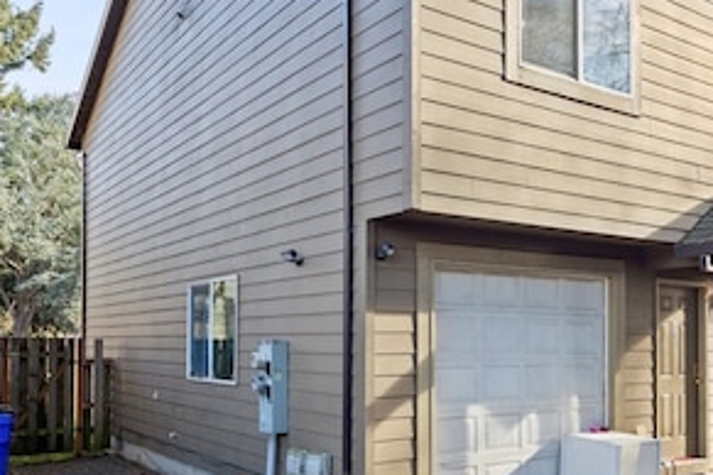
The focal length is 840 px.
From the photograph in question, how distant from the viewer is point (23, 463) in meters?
12.0

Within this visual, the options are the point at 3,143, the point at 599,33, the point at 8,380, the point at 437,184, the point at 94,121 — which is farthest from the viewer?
the point at 3,143

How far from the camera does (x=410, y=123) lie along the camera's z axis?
6.52 metres

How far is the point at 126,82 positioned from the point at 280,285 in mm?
6608

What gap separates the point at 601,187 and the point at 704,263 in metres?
1.49

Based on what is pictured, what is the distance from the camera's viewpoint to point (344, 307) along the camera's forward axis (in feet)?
23.6

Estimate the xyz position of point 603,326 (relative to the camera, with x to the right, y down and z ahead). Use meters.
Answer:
(2.62, 0.94, 8.68)

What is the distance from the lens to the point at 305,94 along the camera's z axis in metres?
8.16

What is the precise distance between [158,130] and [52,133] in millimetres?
16964

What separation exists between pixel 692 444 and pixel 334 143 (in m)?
5.73

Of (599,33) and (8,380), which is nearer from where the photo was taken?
(599,33)

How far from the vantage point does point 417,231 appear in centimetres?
726

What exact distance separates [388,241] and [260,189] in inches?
91.7

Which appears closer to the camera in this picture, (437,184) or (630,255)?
(437,184)

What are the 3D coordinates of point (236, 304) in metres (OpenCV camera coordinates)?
(-1.31, 0.74, 9.31)

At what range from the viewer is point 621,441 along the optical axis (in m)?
7.83

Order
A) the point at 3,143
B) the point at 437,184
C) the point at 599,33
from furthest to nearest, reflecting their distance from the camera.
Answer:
1. the point at 3,143
2. the point at 599,33
3. the point at 437,184

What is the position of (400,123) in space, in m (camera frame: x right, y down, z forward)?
(0.36, -0.90, 6.62)

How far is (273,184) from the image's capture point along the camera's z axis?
8.66m

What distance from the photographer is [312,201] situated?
7.85 metres

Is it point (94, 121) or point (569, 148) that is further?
point (94, 121)

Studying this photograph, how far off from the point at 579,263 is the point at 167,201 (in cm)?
582

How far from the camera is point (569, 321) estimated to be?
846cm
